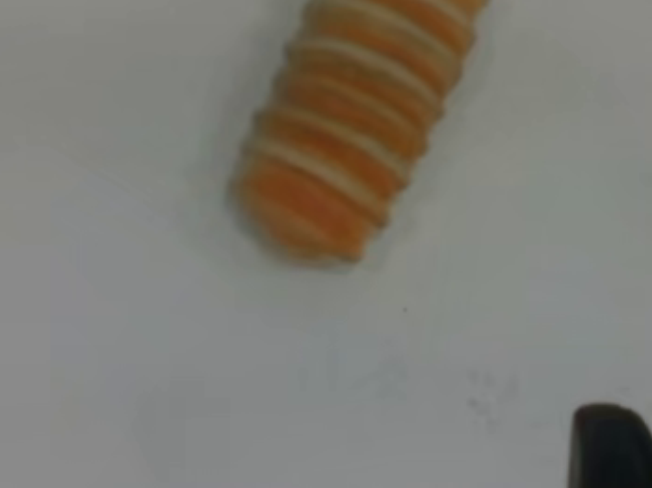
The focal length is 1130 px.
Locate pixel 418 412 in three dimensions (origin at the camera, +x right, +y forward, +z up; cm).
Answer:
(3.4, 41.6, -6.2)

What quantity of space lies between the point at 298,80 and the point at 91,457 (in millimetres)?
151

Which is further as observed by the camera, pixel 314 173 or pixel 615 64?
pixel 615 64

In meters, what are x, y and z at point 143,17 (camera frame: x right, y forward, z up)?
(-0.071, 0.454, 0.089)

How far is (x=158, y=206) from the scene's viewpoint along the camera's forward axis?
1.419ft

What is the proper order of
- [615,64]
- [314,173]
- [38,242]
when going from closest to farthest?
[314,173] → [38,242] → [615,64]

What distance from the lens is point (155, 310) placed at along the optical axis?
42.2 centimetres

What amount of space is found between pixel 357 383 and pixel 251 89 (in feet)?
0.402

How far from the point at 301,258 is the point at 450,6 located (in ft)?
0.364

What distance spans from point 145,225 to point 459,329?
123 mm

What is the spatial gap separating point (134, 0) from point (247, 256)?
11.4cm

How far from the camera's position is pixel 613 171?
446mm

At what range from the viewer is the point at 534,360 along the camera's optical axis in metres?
0.423

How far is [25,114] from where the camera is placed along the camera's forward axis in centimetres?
44.0

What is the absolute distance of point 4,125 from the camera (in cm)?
43.8

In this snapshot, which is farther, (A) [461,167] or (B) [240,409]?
(A) [461,167]

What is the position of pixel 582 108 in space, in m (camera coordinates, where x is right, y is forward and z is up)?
(0.104, 0.453, 0.055)

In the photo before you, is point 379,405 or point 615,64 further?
point 615,64

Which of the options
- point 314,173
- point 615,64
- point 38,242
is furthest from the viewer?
point 615,64

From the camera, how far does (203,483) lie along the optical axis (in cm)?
40.5

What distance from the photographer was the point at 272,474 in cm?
40.7

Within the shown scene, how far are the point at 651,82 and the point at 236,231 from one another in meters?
0.179

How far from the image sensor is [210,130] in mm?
442
